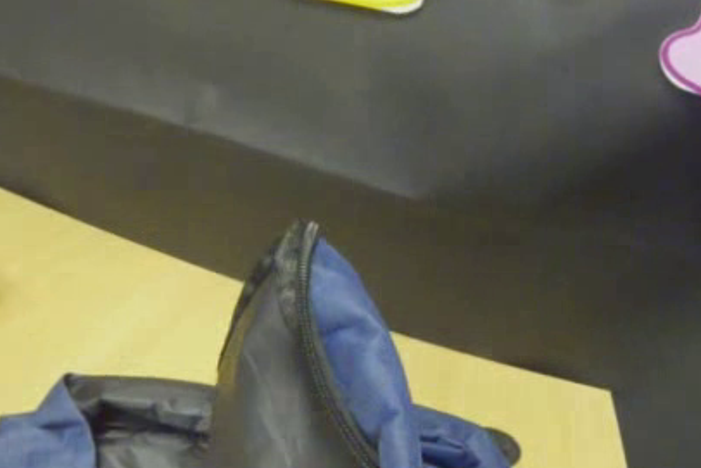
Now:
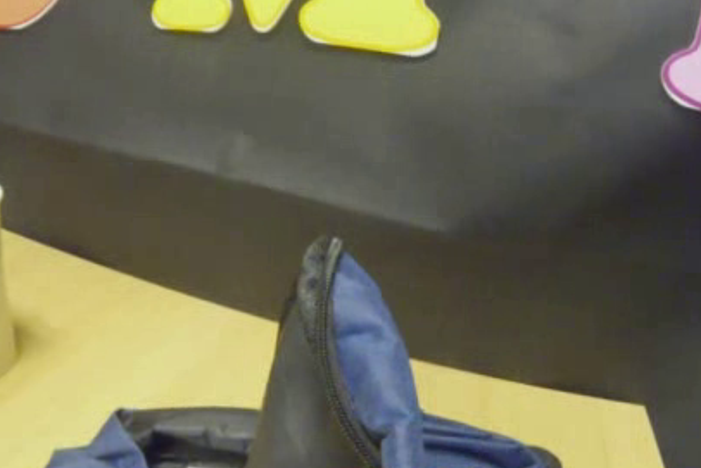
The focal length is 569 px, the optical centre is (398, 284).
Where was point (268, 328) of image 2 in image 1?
[227, 291]
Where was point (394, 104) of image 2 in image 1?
[373, 62]
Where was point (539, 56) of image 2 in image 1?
[531, 22]
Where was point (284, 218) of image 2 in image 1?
[249, 173]
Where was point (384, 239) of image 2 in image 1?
[351, 202]
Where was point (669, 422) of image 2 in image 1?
[634, 410]
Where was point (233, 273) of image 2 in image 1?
[194, 226]
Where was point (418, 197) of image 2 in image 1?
[390, 162]
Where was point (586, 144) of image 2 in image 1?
[572, 118]
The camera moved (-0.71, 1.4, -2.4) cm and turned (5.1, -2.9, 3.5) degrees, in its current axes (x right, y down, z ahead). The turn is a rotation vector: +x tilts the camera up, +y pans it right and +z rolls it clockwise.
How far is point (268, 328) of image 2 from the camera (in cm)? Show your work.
Match in image 1: (227, 291)
Lens distortion: too large to triangulate
Depth by eye ≈ 65.2 cm
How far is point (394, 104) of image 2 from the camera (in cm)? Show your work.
Match in image 1: (373, 62)
Lens distortion: too large to triangulate
Depth by eye ≈ 52.1 cm
